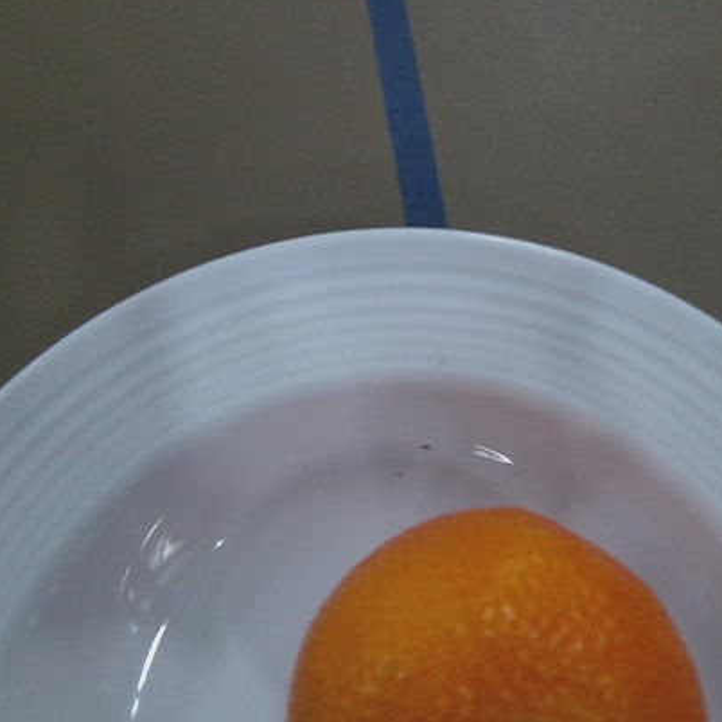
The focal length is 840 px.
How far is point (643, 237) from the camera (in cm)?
20.3
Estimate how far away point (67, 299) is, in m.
0.200
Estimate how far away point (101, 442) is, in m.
0.159
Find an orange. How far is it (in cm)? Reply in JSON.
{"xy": [489, 631], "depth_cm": 12.7}
